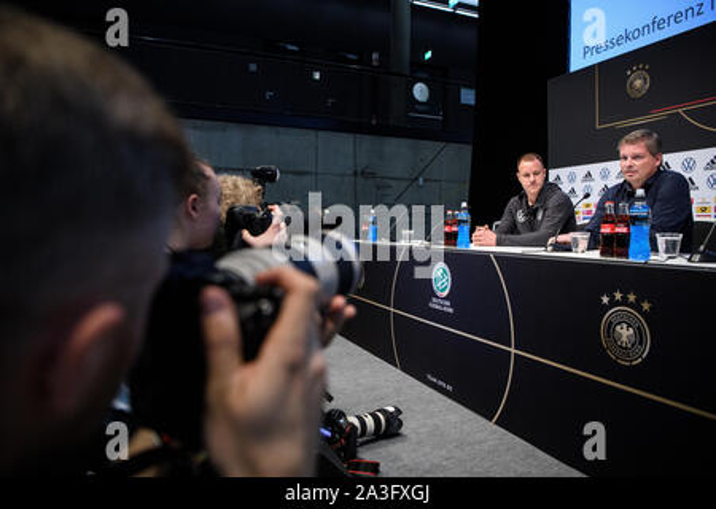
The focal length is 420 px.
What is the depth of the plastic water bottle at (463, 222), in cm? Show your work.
Edges: (463, 201), (463, 248)
Physical size ≈ 31.4 cm
Apparent size = 248 - 201 = 47 px
Distance from the camera = focal length × physical size / apparent size = 420 × 31.4 / 47 = 280.6 cm
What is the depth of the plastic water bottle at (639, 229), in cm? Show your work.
Edges: (639, 188), (639, 261)
Physical size ≈ 31.4 cm
Apparent size = 261 - 188 = 73 px
Distance from the camera = focal length × physical size / apparent size = 420 × 31.4 / 73 = 180.7 cm
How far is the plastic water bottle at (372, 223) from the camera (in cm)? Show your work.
Edges: (373, 207), (372, 242)
Physical size ≈ 32.8 cm
Apparent size = √((373 - 372)² + (242 - 207)²) = 35 px
Distance from the camera = focal length × physical size / apparent size = 420 × 32.8 / 35 = 393.6 cm
